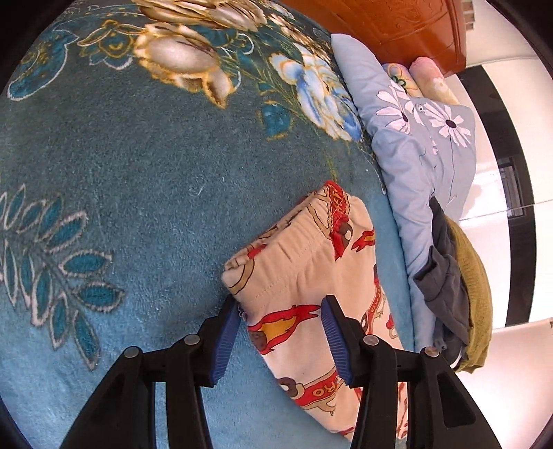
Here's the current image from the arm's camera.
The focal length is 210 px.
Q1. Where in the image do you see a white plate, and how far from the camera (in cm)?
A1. Not in the image

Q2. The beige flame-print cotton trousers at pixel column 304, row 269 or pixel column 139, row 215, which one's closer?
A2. Pixel column 139, row 215

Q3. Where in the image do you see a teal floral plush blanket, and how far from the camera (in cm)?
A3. column 121, row 173, 8.5 cm

